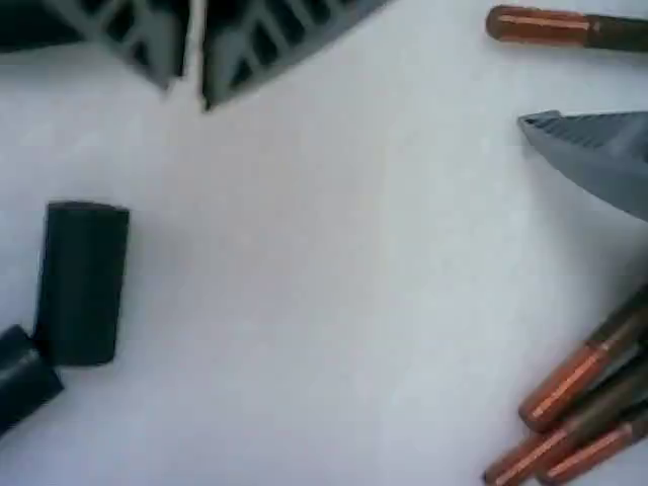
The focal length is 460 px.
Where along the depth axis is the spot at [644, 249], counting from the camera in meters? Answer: Its depth is about 0.190 m.
